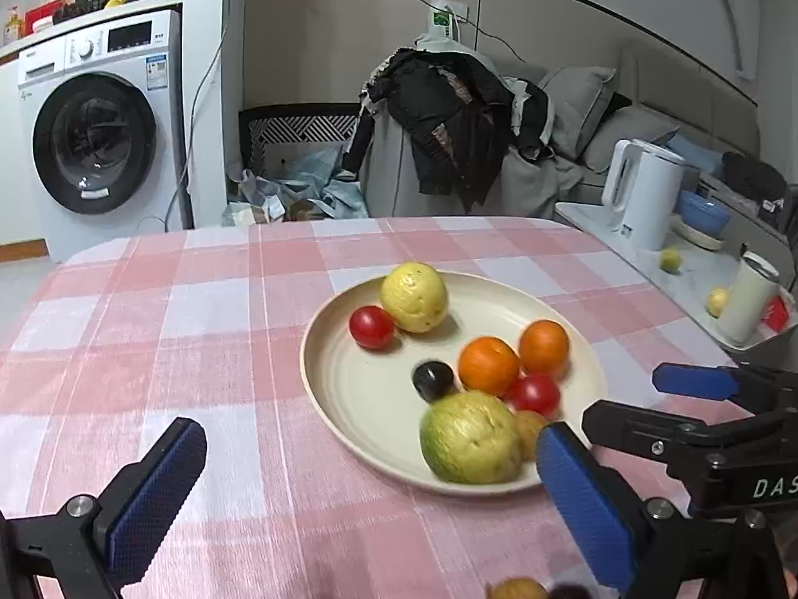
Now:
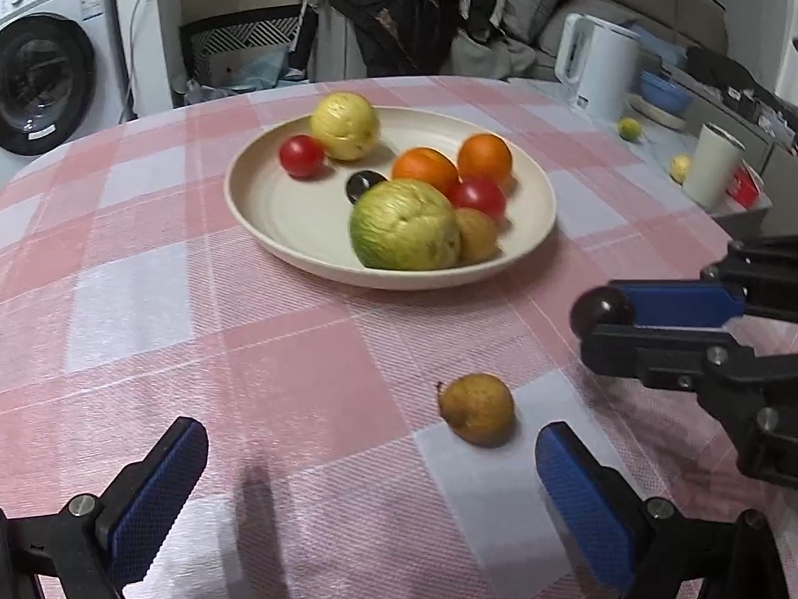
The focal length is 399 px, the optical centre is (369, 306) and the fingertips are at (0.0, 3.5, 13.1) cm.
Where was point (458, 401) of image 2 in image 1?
out of view
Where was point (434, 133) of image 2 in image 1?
[497, 304]
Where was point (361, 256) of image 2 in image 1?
[432, 466]
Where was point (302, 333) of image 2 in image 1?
[370, 524]
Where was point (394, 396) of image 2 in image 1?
[447, 585]
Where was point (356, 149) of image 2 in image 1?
[425, 325]
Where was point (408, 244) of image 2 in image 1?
[476, 465]
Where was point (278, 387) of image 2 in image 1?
[346, 573]
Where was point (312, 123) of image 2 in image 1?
[385, 294]
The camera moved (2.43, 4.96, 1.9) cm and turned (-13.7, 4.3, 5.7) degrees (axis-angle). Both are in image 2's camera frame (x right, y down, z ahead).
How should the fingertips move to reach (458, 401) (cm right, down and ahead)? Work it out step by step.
Match in image 1: out of view, so can't triangulate
Depth by eye ≈ 12.9 cm
Right of the camera ≈ 3.0 cm
Down from the camera ≈ 3.2 cm
From the fingertips = (right, down, depth) - fingertips = (3.0, 3.2, 12.9) - (0.0, 3.5, 13.1) = (3.0, -0.3, -0.2) cm
Between the fingers? maybe
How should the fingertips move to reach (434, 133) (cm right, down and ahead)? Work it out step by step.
Match in image 1: (497, 304)
Lens distortion: too large to triangulate
Depth by eye ≈ 28.5 cm
Right of the camera ≈ 5.1 cm
Down from the camera ≈ -13.4 cm
From the fingertips = (right, down, depth) - fingertips = (5.1, -13.4, 28.5) - (0.0, 3.5, 13.1) = (5.1, -16.9, 15.4) cm
Between the fingers? no
